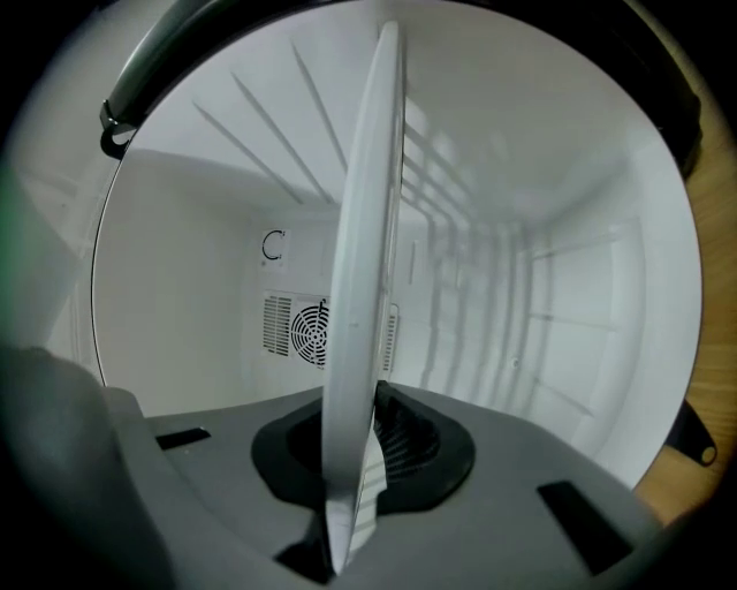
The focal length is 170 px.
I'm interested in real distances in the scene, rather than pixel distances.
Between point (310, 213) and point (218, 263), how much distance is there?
137 millimetres

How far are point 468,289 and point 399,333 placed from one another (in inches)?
4.02

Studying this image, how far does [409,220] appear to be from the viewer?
8.04 inches

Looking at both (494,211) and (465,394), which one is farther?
(465,394)

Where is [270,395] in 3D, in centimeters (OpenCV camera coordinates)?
(-16.1, 15.9, 23.5)

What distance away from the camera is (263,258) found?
23.1 centimetres

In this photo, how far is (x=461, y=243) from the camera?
19.9 cm

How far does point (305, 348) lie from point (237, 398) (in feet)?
0.500

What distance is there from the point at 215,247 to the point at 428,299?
0.274 metres

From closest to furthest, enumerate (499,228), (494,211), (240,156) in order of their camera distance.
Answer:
1. (240,156)
2. (494,211)
3. (499,228)

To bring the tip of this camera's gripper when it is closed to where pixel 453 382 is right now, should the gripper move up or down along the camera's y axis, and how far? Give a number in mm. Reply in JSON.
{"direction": "down", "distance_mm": 59}

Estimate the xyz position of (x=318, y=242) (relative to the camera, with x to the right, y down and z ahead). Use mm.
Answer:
(-68, -71, 217)

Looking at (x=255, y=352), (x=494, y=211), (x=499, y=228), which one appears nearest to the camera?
(x=494, y=211)

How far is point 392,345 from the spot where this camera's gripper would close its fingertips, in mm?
109

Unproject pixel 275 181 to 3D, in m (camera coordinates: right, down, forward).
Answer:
(-0.098, -0.120, 0.148)

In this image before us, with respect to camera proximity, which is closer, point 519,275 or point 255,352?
point 519,275

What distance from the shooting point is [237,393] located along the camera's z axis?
0.213 m

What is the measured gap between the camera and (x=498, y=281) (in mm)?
192

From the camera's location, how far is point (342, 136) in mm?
103

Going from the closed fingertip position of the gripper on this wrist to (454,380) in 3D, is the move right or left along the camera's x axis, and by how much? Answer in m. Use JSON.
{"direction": "right", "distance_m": 0.117}

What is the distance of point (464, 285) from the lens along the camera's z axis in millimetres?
201

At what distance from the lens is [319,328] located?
216mm

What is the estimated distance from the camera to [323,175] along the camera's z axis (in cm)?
14.4

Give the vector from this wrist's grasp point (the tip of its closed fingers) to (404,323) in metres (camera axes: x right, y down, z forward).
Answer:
(0.049, -0.021, 0.103)

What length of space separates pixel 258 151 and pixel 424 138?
13.7cm

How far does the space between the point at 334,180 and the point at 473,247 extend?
7.08 inches
